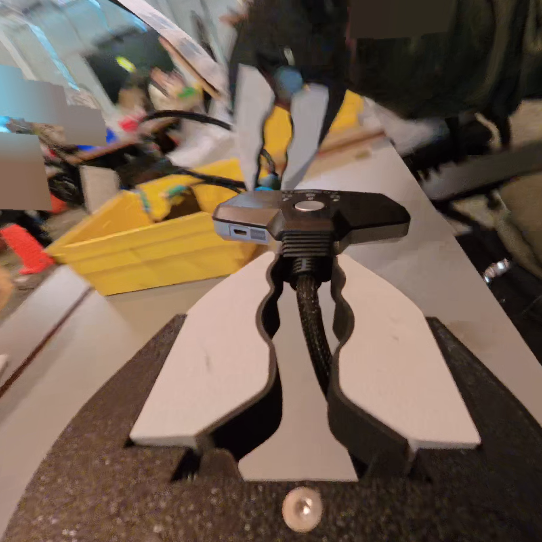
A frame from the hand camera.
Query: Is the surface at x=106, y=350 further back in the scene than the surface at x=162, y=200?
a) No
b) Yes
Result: a)
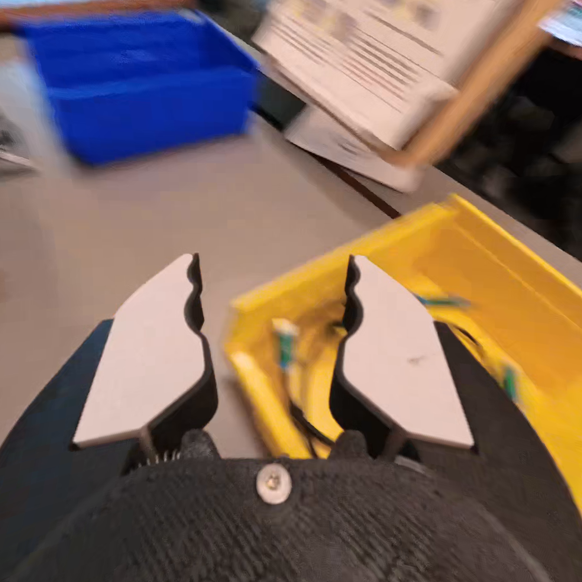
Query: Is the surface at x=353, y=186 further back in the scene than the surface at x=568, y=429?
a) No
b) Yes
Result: b)
